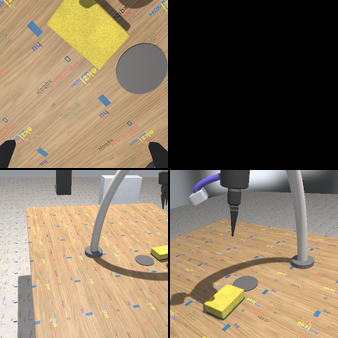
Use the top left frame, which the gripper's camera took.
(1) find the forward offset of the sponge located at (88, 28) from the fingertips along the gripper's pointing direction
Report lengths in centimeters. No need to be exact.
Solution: 22 centimeters
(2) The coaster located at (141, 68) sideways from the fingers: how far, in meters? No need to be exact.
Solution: Right: 0.11 meters
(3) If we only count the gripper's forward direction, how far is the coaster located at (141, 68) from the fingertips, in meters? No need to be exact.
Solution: 0.24 meters
